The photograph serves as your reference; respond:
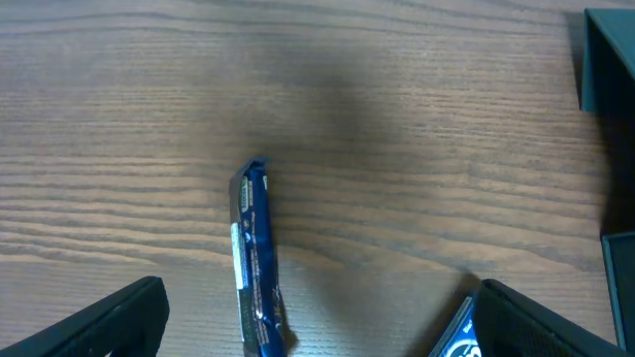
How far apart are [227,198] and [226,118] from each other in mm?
66

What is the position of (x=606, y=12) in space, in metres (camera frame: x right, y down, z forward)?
(0.215, -0.123, 0.247)

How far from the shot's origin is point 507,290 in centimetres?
8.2

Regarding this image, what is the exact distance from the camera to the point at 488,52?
27.6 cm

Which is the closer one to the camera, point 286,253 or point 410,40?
point 286,253

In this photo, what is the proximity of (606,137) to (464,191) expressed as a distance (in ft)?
0.396

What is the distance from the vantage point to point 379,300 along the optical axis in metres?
0.229

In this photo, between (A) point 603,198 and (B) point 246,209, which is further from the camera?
(A) point 603,198

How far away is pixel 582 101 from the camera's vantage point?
261 mm

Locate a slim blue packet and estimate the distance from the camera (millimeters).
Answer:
(255, 261), 211 millimeters

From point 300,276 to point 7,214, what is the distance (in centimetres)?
22.9

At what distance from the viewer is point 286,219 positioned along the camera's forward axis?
24.5 cm

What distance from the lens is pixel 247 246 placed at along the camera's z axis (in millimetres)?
213

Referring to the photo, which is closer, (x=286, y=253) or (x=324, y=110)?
(x=286, y=253)

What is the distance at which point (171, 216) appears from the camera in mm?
248

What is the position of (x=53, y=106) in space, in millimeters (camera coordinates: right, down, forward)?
(-220, -59, 274)

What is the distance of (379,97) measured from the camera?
268 mm

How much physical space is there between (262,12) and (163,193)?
175 mm
